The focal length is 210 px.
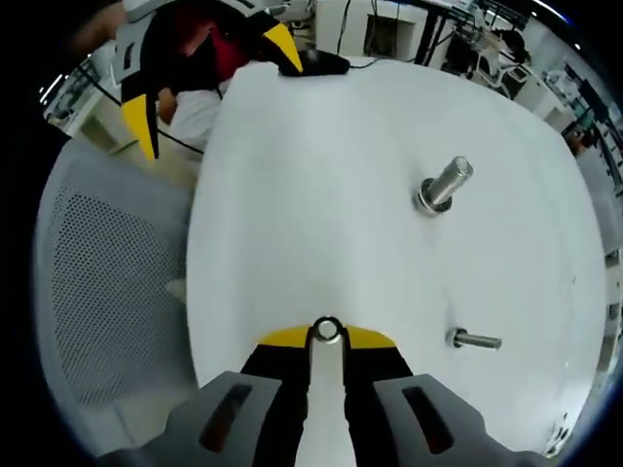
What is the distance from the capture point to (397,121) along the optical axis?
217 mm

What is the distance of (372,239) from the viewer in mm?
173

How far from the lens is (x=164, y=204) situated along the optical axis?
17.0 centimetres

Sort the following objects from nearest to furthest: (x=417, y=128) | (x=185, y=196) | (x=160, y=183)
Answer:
(x=160, y=183) → (x=185, y=196) → (x=417, y=128)

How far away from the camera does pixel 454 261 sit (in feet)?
0.541

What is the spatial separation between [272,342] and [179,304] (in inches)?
5.57

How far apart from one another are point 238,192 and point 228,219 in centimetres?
3.0

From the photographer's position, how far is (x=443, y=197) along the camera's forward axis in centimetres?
15.4

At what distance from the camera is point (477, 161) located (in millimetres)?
201

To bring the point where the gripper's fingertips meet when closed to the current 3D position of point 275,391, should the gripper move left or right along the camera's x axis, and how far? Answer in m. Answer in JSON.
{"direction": "left", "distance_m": 0.017}

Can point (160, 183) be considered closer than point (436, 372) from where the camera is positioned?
No

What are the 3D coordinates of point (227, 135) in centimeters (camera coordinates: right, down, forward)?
(-11.4, -12.7, 21.5)

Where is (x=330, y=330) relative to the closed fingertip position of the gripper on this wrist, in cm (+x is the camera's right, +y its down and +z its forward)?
(0.4, 0.0, 0.3)

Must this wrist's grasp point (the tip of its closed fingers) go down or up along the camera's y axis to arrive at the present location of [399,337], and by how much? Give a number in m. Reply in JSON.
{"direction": "down", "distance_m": 0.020}

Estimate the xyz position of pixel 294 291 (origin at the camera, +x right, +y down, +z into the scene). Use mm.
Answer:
(-20, 43, 162)

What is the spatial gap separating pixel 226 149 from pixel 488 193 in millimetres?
321

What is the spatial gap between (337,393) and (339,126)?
268 millimetres

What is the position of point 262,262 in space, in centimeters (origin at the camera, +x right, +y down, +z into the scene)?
(-4.8, 2.0, 17.0)

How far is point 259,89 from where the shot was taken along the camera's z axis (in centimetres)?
24.4

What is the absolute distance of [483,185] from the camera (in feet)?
0.623

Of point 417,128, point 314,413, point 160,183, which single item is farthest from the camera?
point 417,128

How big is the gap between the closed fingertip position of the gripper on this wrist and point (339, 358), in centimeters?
4.2

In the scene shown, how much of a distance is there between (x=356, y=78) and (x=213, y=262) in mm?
322

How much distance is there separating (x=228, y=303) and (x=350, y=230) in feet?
0.407

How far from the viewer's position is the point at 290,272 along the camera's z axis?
6.56 inches

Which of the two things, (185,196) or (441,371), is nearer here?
(441,371)

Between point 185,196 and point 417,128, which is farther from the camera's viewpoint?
point 417,128
